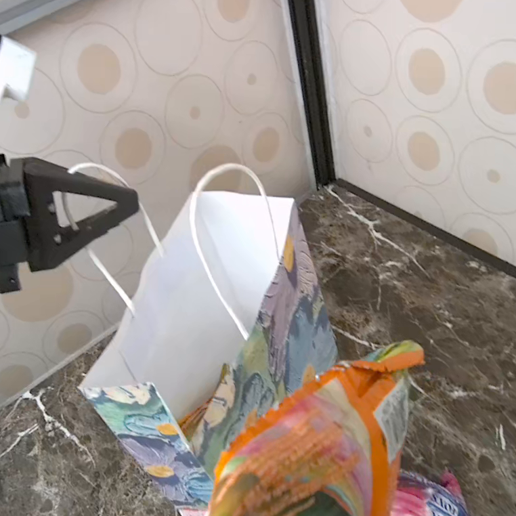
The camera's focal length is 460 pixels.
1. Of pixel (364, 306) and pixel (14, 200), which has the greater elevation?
Pixel (14, 200)
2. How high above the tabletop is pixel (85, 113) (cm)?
28.1 centimeters
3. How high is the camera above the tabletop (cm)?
49.4 centimeters
